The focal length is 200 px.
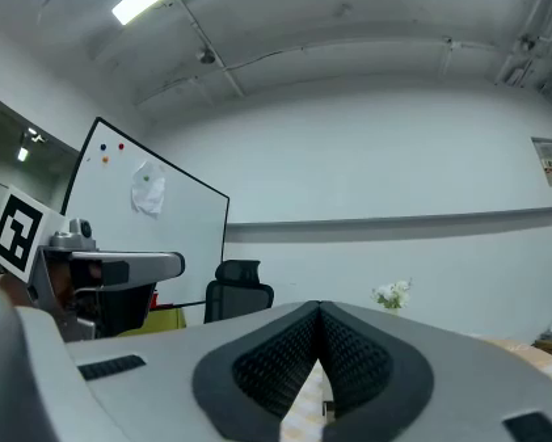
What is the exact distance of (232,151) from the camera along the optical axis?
2.034 metres

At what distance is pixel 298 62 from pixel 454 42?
5.063ft

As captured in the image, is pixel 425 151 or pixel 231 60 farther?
pixel 231 60

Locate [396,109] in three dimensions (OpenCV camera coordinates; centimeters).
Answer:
(108.0, -105.2, 143.9)

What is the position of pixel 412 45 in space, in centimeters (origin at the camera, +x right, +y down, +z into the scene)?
(121.3, -172.0, 118.3)

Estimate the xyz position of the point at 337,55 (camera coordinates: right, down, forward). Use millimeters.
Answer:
(538, -1677, 1549)

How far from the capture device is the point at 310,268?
1.578 m

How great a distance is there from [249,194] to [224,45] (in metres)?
1.718

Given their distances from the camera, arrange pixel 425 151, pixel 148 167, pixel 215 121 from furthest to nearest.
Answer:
pixel 215 121 > pixel 425 151 > pixel 148 167

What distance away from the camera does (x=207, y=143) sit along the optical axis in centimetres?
222.8

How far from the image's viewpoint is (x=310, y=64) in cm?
172.5

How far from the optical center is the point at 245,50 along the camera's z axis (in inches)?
69.70

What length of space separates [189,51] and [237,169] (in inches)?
62.56

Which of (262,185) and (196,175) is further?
(196,175)

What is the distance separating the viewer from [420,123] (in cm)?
132.1

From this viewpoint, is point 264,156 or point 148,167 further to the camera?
point 264,156

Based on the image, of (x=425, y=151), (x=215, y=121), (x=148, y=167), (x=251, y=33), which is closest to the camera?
(x=148, y=167)

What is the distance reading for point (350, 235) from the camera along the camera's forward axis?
150.1 centimetres

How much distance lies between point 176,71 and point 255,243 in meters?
2.372

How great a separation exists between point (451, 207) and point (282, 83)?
218.3 cm

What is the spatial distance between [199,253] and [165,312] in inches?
31.76

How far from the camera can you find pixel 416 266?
1.238 metres

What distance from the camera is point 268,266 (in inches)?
67.99
